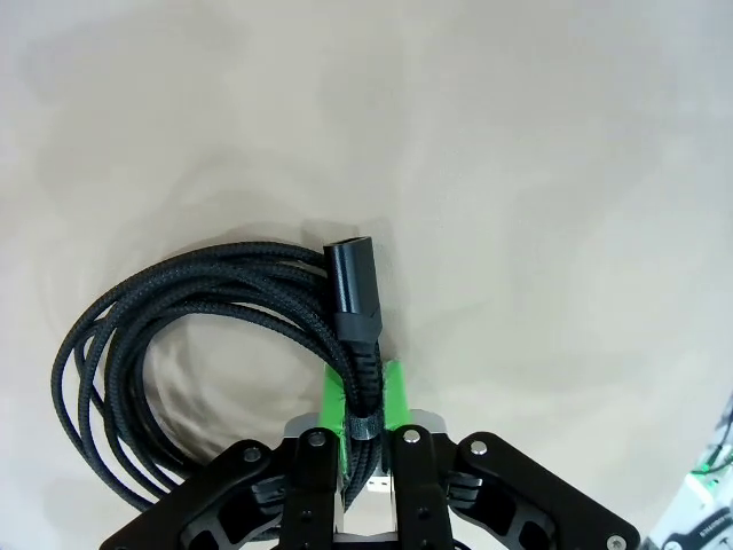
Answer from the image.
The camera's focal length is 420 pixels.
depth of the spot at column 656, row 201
14.1 cm

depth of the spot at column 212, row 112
11.4 cm

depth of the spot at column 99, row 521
18.4 cm

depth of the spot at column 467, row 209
13.5 cm

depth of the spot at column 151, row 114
11.2 cm

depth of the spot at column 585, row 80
12.1 cm

